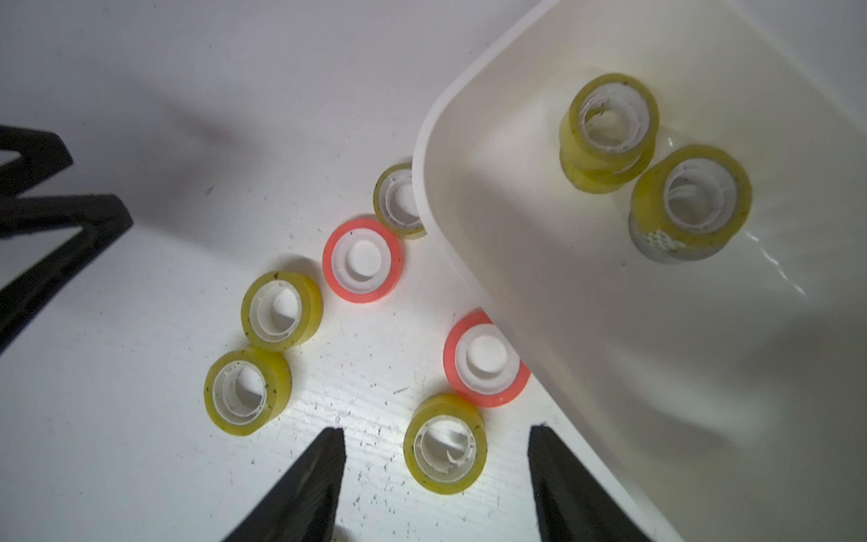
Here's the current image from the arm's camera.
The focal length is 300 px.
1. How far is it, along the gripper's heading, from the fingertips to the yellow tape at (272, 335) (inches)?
About 3.5 inches.
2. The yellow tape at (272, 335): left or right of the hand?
Left.
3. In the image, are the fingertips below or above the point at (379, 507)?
Above.
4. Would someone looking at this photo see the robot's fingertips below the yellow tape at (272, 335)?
Yes.
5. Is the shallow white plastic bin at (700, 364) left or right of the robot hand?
Right.
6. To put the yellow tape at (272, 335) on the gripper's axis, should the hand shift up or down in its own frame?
Down.
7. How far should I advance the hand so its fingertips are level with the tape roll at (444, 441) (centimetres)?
About 6.5 centimetres.
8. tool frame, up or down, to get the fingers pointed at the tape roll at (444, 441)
Down.
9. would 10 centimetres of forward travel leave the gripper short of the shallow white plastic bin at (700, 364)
No.
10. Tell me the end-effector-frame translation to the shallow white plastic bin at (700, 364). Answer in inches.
Right by 6.2 inches, down by 1.6 inches, forward by 3.0 inches.
